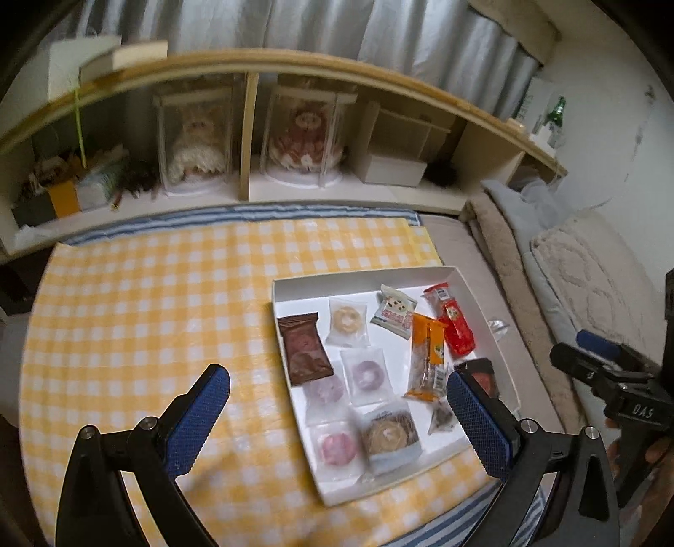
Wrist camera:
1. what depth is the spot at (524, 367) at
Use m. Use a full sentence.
Along the camera's viewing axis, the spot at (524, 367) is 0.435 m out.
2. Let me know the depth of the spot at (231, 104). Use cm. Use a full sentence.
Along the camera's viewing axis, the spot at (231, 104) is 34.6 cm out.
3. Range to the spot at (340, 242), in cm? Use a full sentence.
The z-distance from the camera to the spot at (340, 242) is 44.7 cm.
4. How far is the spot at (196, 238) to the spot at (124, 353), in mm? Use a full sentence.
The straight-line distance between the spot at (196, 238) and the spot at (124, 353) is 212 mm.
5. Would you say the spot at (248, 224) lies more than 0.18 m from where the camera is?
Yes.
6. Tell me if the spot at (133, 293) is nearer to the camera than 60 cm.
Yes.
